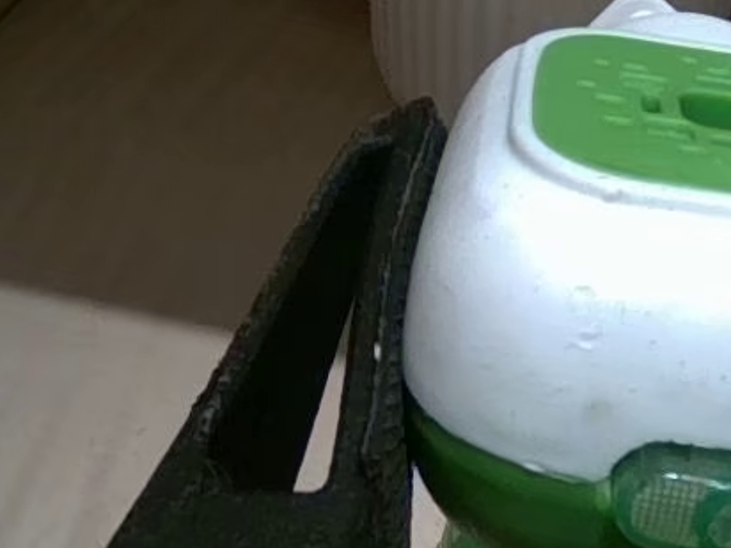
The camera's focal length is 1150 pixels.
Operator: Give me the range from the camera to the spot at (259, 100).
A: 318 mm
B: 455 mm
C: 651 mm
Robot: A
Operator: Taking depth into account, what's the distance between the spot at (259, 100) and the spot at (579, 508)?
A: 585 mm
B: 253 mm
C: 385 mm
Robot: B
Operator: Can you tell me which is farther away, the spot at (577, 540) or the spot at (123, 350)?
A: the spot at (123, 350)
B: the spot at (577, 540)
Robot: A
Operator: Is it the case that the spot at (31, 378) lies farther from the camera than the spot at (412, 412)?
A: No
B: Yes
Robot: B
